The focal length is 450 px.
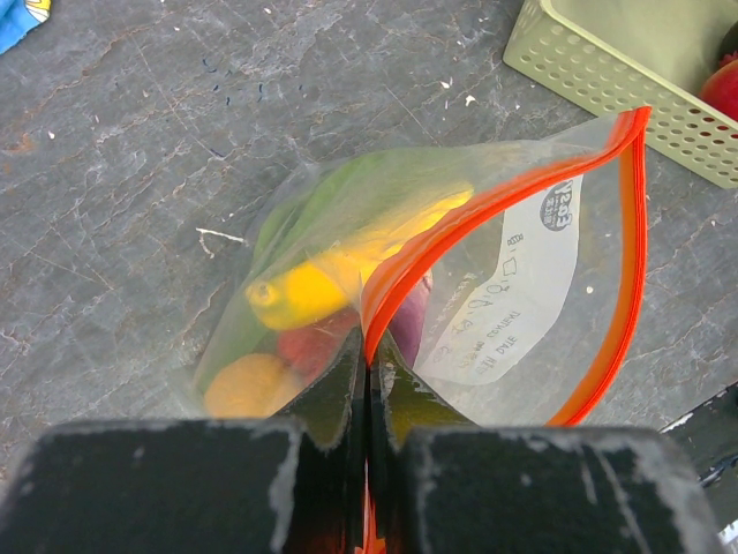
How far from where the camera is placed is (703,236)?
440 millimetres

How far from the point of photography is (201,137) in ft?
1.14

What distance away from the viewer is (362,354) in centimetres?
11.7

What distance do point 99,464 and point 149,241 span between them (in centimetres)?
34.1

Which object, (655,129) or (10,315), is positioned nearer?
(10,315)

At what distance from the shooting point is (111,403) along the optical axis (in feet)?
1.06

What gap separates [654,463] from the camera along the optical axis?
31mm

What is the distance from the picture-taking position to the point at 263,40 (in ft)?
1.18

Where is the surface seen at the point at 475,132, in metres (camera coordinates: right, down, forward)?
(0.087, -0.126, 0.395)

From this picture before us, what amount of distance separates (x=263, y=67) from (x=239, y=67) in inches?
0.74

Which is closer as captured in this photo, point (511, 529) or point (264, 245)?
point (511, 529)

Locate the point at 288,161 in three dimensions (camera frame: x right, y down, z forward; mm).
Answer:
(-70, -92, 360)

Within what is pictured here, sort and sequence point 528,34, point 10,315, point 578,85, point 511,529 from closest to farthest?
point 511,529 < point 10,315 < point 528,34 < point 578,85

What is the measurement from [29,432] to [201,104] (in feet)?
0.88

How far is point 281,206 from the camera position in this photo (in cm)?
35.6

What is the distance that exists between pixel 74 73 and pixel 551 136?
388 mm

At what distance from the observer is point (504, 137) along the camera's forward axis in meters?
0.40
